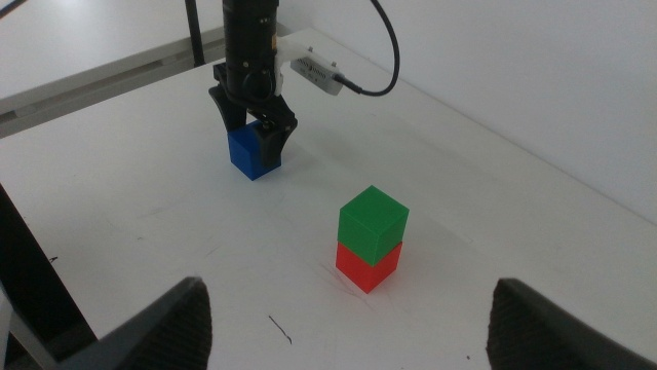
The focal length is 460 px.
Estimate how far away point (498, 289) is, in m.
0.113
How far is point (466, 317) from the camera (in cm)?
50.6
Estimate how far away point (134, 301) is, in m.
0.491
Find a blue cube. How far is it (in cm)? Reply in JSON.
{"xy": [246, 155], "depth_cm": 59.9}
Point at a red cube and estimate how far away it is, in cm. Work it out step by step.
Position in the image: (365, 268)
Opposite edges: (337, 267), (395, 267)
Size in pixels = 395 - 337 = 58 px
True size ≈ 6.6 cm
Depth = focal length * true size / size in pixels = 460 * 6.6 / 58 = 52.3 cm
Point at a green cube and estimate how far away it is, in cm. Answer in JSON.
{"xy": [374, 218], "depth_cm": 45.5}
